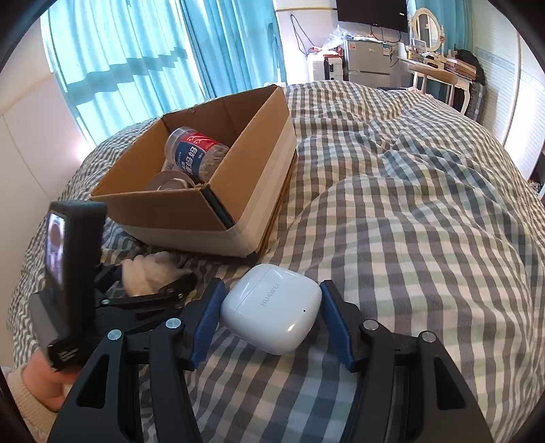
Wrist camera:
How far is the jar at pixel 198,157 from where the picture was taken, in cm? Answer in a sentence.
The jar at pixel 198,157 has a depth from the camera of 25.6 cm.
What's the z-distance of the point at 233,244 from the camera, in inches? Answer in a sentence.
From the viewpoint of this photo, the point at 233,244 is 6.8 in away.
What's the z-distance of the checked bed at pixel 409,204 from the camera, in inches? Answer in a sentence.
The estimated depth of the checked bed at pixel 409,204 from the camera is 6.9 in.
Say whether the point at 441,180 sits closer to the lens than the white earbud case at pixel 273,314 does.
nope
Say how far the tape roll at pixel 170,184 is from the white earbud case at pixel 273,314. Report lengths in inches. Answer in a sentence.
Measured point to point, the tape roll at pixel 170,184 and the white earbud case at pixel 273,314 are 9.4 in apart.
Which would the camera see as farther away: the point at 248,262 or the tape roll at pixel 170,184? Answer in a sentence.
Comparing the tape roll at pixel 170,184 and the point at 248,262, the more distant object is the tape roll at pixel 170,184.
